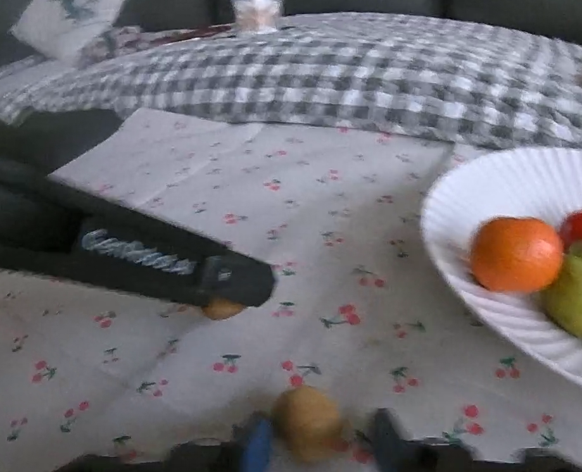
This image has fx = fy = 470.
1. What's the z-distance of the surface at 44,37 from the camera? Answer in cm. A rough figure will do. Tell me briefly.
The estimated depth of the surface at 44,37 from the camera is 119 cm.
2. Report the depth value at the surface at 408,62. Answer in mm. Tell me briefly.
Looking through the camera, the surface at 408,62 is about 410 mm away.
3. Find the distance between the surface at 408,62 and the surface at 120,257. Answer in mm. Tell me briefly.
As the crow flies, the surface at 408,62 to the surface at 120,257 is 382 mm.
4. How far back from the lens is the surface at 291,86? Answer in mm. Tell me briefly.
In camera coordinates, the surface at 291,86 has a depth of 445 mm.
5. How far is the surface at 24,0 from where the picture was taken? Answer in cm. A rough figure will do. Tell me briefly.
The surface at 24,0 sits 121 cm from the camera.
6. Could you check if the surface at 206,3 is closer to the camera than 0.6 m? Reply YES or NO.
NO.
